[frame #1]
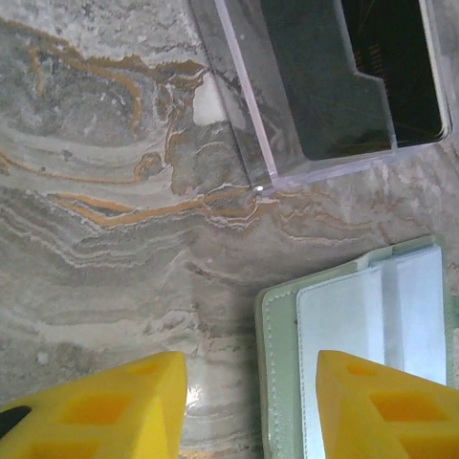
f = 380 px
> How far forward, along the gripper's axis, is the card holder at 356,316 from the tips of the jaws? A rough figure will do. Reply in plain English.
The gripper's remaining advance to be level with the card holder at 356,316 is 2 inches.
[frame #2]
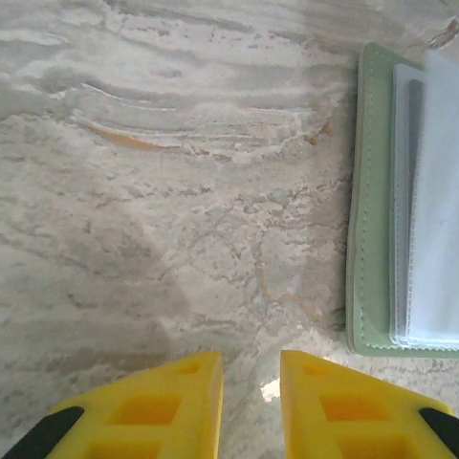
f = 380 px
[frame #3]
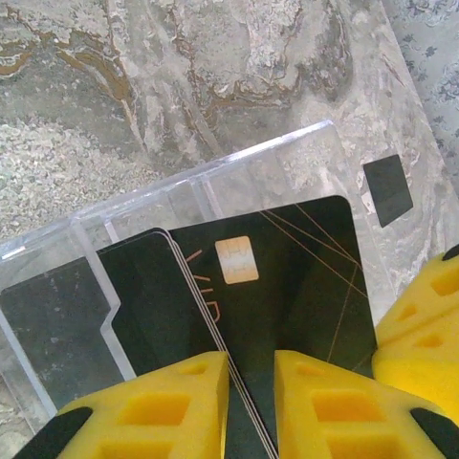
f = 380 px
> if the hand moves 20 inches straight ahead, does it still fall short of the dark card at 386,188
No.
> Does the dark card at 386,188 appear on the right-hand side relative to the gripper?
Yes.
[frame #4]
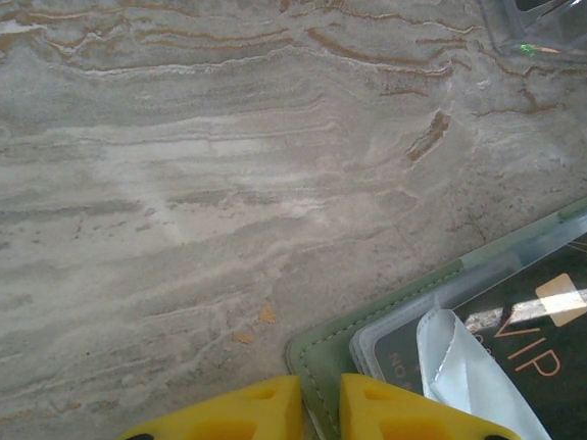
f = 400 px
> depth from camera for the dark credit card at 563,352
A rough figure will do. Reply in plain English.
The depth at the dark credit card at 563,352 is 4 inches.
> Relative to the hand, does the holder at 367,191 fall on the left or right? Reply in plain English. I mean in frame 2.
The side of the gripper that the holder at 367,191 is on is the right.
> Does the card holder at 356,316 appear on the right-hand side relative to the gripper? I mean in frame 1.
Yes.
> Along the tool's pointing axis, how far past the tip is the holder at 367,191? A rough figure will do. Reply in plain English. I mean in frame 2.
Depth-wise, along the approach, the holder at 367,191 lies in front of the fingers by 2 inches.
